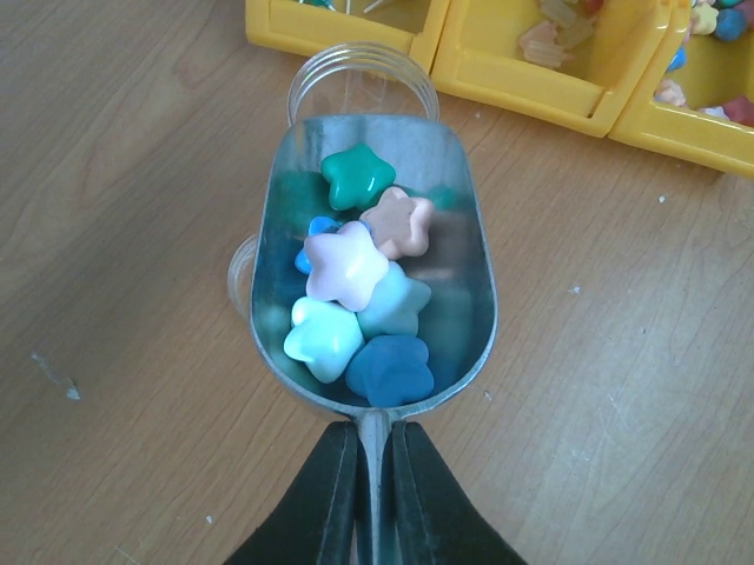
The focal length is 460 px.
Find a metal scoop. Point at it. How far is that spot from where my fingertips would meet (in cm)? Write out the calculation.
Where the fingertips would meet: at (376, 450), depth ≈ 9.5 cm
Metal scoop: at (415, 146), depth ≈ 14.3 cm
Forward = object depth − fingertip depth = 14.3 − 9.5 = 4.8 cm
Right of the fingertips ≈ 1.3 cm
Down from the fingertips ≈ -7.7 cm
Total distance = √(forward² + right² + down²) = √(4.8² + 1.3² + (-7.7)²) = 9.2 cm
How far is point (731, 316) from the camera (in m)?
0.301
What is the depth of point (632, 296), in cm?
30.0
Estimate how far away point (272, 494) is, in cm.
26.2
